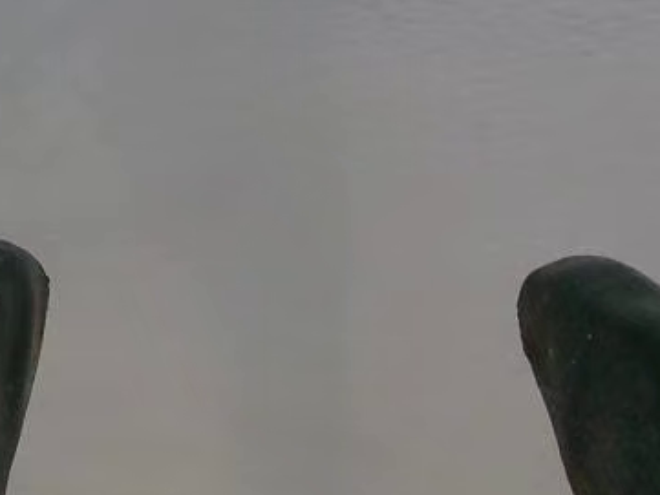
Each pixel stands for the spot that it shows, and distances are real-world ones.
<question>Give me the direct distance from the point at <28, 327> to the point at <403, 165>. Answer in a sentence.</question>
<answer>The 3D distance between the point at <28, 327> and the point at <403, 165> comes to 22.5 cm.</answer>
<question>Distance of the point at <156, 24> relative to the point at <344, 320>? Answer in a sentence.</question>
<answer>Measured in 3D, the distance from the point at <344, 320> to the point at <156, 24> is 17.0 cm.</answer>
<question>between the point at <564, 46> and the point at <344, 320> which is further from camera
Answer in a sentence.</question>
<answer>Of the point at <564, 46> and the point at <344, 320>, the one farther from the camera is the point at <344, 320>.</answer>
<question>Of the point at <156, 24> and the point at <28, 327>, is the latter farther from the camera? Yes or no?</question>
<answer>no</answer>
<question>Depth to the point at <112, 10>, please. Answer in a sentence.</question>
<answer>The range from the camera to the point at <112, 10> is 26.4 cm.</answer>
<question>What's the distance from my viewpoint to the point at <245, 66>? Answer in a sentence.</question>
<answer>From the look of it, the point at <245, 66> is 27.5 cm from the camera.</answer>
